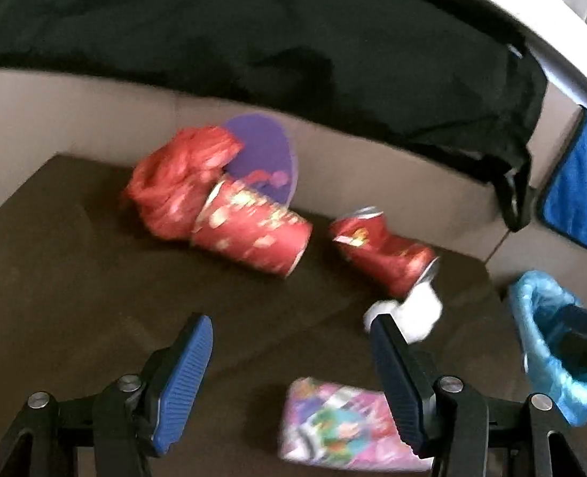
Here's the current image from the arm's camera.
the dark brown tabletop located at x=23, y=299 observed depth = 186 mm.
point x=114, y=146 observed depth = 334 mm.
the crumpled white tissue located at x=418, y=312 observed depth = 257 mm.
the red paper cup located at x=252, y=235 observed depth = 249 mm.
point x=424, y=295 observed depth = 268 mm.
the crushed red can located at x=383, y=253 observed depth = 291 mm.
